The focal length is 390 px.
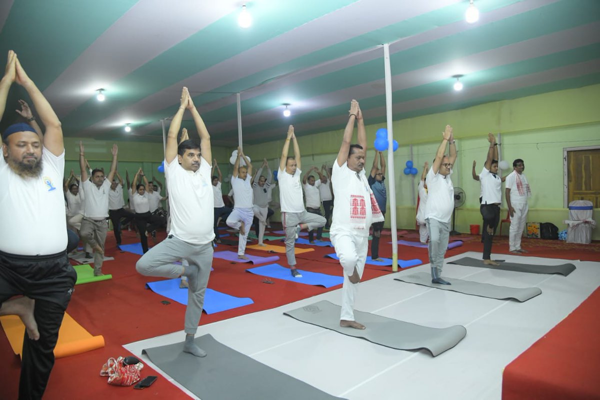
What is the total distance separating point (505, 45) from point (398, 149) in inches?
228

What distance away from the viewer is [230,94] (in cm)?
869

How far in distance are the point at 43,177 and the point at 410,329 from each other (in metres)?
3.12

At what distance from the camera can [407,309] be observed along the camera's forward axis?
429 cm

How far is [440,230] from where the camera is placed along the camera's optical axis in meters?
5.12

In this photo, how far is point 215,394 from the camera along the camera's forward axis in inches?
101

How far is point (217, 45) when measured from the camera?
5.84 meters

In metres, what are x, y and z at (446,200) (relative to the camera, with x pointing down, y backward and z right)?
(0.01, -5.06, 1.88)

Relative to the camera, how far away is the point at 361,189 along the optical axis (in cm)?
367

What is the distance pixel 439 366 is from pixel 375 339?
620 mm

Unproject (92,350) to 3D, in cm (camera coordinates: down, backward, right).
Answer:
(130, -339, -179)

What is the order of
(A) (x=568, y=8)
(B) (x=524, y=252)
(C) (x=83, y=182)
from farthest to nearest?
(B) (x=524, y=252) → (C) (x=83, y=182) → (A) (x=568, y=8)

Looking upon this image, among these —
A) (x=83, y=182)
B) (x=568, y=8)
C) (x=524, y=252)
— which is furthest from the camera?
(x=524, y=252)

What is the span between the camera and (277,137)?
1508 cm

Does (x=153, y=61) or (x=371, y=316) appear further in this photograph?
(x=153, y=61)

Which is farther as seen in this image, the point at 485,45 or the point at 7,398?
the point at 485,45

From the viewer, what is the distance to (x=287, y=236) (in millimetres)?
6078

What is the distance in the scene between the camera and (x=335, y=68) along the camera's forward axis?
7094 millimetres

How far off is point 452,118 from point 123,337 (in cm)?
971

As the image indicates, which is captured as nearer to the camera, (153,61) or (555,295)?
(555,295)

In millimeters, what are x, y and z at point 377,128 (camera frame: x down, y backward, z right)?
(-2273, -12461, 2463)

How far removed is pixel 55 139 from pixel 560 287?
219 inches

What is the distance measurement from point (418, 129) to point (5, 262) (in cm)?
1076
